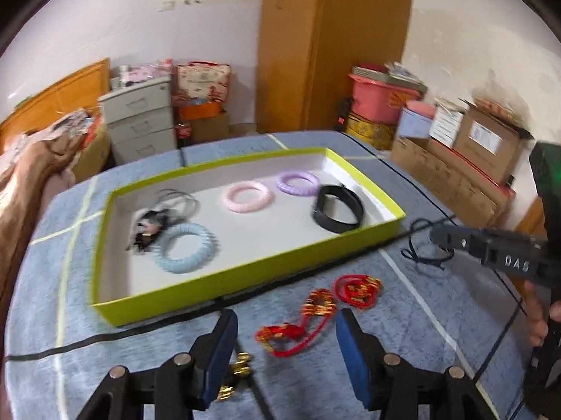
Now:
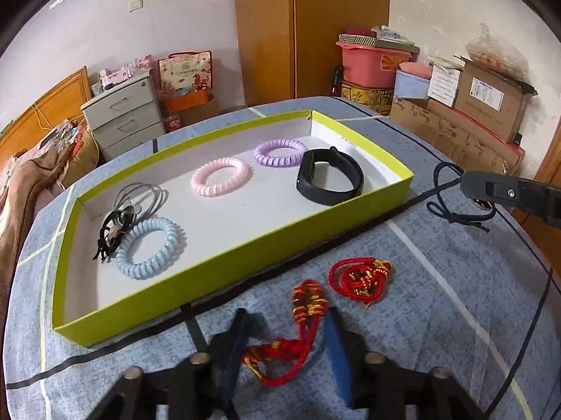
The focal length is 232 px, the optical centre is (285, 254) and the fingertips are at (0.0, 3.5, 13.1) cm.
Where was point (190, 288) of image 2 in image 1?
[223, 285]
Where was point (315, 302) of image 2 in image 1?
[328, 306]
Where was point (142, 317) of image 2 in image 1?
[177, 304]
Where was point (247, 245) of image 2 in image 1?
[273, 257]
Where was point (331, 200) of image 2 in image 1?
[338, 228]
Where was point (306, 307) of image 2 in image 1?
[314, 306]
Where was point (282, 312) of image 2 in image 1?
[297, 309]
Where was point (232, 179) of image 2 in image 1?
[258, 200]
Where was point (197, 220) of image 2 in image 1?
[228, 230]
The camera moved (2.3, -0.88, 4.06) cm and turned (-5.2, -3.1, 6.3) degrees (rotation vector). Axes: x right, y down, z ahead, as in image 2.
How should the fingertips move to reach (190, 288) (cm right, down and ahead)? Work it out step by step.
Same point in image 1: (223, 285)
Lens distortion: too large to triangulate
Depth by eye ≈ 11.7 cm
Right of the camera ≈ -5.1 cm
Down from the camera ≈ 1.8 cm
Offset = (right, down, depth) − fingertips = (-5.1, 1.8, 11.7) − (0.0, 3.5, 13.1) = (-5.1, -1.7, -1.4) cm
Would closing now pinch that exact spot? no
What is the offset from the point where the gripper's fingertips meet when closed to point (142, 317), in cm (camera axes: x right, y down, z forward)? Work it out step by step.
Same point in image 1: (177, 304)
Lens distortion: too large to triangulate
Depth by eye ≈ 11.3 cm
Right of the camera ≈ -8.3 cm
Down from the camera ≈ 3.6 cm
Offset = (right, down, depth) − fingertips = (-8.3, 3.6, 11.3) − (0.0, 3.5, 13.1) = (-8.3, 0.1, -1.8) cm
Would closing now pinch that exact spot? no
